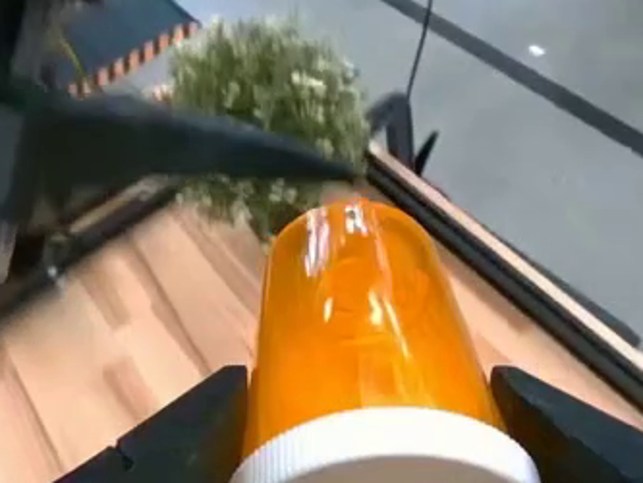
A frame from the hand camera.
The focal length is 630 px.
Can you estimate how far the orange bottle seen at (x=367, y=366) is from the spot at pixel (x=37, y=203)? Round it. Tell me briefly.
Straight line: 4 in.
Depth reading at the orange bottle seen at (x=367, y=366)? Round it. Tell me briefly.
Depth: 4 in.
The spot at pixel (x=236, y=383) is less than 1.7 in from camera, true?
No
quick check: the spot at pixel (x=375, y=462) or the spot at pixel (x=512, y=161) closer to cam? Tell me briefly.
the spot at pixel (x=375, y=462)
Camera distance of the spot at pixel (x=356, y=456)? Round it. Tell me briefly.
Close to 3 in.
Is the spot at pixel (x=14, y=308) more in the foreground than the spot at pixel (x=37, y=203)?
No
